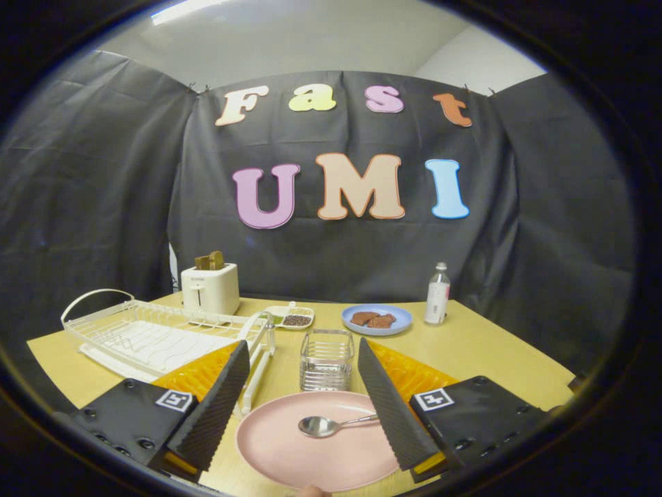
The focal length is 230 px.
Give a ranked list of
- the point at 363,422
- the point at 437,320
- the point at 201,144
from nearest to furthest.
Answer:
1. the point at 363,422
2. the point at 437,320
3. the point at 201,144

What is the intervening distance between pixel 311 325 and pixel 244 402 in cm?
37.6

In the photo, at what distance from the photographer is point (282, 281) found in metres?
0.960

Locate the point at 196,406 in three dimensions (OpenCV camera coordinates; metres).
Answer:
(-0.049, 0.068, 0.053)

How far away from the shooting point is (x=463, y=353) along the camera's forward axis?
38.2cm

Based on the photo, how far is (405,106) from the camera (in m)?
0.920

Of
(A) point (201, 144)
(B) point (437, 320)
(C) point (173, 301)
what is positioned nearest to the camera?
(B) point (437, 320)

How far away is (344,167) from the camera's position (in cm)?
94.7

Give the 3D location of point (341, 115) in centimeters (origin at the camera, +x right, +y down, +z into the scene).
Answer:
(6.8, -74.3, 92.5)

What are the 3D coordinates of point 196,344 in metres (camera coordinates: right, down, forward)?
(-0.295, 0.246, 0.396)

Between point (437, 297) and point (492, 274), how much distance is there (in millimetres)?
552

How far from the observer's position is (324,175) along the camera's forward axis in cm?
94.7

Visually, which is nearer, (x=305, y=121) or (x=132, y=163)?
(x=132, y=163)

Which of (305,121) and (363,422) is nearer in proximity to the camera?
(363,422)

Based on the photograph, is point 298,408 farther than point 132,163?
No

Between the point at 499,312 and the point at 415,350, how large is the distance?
0.797 meters

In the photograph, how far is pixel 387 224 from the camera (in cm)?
94.7

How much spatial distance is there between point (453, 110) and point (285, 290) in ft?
4.732

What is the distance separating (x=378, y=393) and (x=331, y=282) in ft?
2.878

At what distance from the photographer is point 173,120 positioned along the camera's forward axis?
785 millimetres

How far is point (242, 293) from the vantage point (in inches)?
37.78

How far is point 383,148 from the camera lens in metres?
0.933

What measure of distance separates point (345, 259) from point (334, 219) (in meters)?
0.197
